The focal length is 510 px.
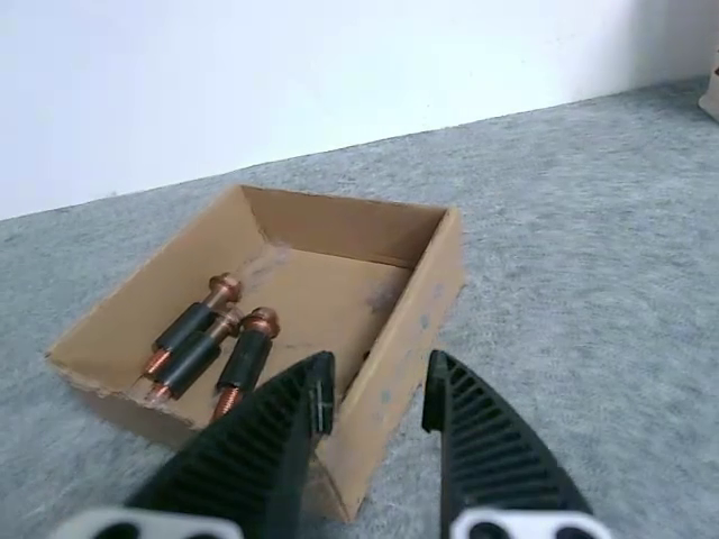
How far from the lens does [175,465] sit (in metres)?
0.086

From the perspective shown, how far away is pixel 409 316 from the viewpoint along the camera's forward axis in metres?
0.229

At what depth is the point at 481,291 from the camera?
0.298 m

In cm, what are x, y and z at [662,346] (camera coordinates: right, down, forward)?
(14.1, 3.7, 24.8)

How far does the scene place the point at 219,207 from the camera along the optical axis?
326mm

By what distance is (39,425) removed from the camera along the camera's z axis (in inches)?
10.76

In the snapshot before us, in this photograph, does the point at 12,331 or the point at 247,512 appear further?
the point at 12,331

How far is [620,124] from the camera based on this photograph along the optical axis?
426 millimetres

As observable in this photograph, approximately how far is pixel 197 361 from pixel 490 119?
0.343 m

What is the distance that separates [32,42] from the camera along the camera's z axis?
39.6cm

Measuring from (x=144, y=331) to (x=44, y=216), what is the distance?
0.884ft

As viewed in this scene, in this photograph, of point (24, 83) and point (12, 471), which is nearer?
point (12, 471)

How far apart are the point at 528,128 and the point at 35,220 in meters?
0.454

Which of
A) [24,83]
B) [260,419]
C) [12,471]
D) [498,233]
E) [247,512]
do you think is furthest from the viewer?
[24,83]

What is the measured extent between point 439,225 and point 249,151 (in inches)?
10.06

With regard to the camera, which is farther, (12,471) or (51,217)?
(51,217)

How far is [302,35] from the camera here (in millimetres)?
424

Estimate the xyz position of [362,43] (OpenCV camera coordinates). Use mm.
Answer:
(-10, -194, 434)

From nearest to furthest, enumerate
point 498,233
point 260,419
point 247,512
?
point 247,512 < point 260,419 < point 498,233

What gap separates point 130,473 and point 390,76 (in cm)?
36.6

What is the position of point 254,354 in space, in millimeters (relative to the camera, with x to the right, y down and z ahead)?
(-63, 45, 268)

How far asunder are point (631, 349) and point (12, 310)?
399 millimetres

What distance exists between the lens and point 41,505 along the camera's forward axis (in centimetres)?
23.4
